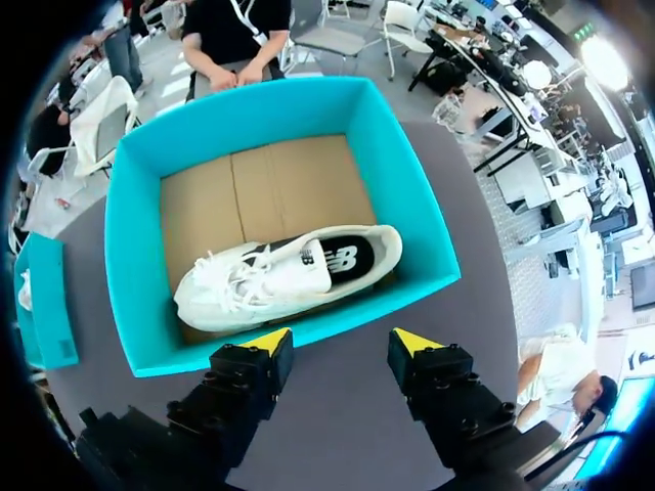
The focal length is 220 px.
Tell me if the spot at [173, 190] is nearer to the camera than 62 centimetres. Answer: yes
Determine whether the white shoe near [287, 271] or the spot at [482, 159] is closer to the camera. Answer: the white shoe near [287, 271]
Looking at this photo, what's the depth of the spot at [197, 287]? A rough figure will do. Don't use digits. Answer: twenty centimetres
